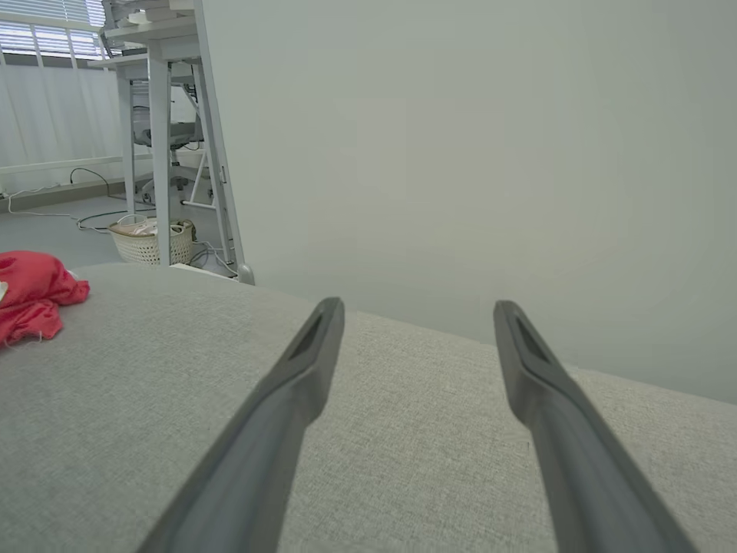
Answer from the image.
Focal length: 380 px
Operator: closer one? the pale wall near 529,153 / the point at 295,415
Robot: point at 295,415
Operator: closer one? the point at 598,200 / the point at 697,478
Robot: point at 697,478
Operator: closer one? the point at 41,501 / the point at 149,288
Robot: point at 41,501
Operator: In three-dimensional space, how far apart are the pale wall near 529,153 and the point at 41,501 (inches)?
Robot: 20.1
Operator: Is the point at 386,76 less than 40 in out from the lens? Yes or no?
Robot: Yes
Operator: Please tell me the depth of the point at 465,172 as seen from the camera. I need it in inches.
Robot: 19.4
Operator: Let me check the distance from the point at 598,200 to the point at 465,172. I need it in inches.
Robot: 6.6
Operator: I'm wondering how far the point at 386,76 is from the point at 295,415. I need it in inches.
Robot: 20.8
